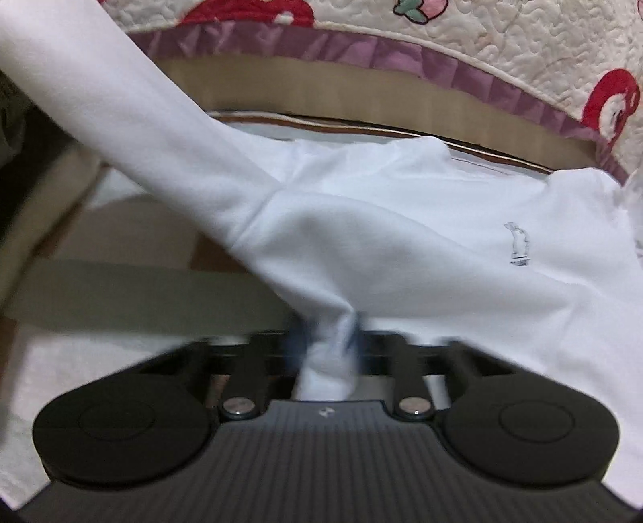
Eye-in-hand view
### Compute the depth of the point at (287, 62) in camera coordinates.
Approx. 322 mm.

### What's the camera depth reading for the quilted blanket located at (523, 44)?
Approx. 283 mm.

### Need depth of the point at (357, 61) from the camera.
Approx. 325 mm.

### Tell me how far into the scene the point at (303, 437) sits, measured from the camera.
Approx. 50 mm.

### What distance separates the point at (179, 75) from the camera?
Approx. 320 mm.

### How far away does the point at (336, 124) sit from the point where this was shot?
Approx. 388 mm.

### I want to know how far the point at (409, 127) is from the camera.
Approx. 393 mm.

